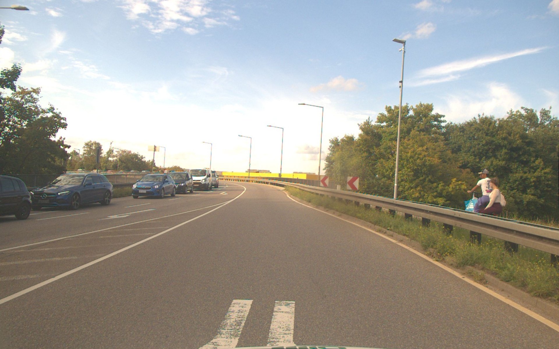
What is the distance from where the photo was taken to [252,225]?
1387 cm

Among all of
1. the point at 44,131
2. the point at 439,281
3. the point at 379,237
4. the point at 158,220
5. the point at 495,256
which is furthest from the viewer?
the point at 44,131

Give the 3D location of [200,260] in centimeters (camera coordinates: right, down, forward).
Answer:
(-144, 146, 813)

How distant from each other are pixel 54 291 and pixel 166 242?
169 inches

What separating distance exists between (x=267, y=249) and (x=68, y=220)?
868 cm

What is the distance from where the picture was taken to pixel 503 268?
7055 millimetres

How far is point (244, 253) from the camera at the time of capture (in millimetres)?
9112

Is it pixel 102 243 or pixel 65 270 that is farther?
pixel 102 243

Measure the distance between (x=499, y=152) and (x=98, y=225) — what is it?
37.6 m

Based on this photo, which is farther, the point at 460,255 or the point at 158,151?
the point at 158,151

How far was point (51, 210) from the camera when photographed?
1887 cm

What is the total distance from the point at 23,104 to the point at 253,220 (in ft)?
66.7

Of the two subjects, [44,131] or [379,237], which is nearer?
[379,237]

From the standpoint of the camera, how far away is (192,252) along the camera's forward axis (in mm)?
8973

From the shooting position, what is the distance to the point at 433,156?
36.2m

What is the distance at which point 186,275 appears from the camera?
699cm

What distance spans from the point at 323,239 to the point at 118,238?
4.76 meters

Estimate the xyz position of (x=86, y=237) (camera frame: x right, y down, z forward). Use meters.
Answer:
(-4.66, 1.47, 11.07)

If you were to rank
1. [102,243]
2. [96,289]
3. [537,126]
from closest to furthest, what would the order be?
1. [96,289]
2. [102,243]
3. [537,126]

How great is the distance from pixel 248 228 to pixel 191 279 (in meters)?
6.28

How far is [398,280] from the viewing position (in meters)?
7.05

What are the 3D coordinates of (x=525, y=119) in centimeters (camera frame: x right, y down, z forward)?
(2572, -527, 4997)

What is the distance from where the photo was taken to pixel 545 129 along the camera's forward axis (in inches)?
1909
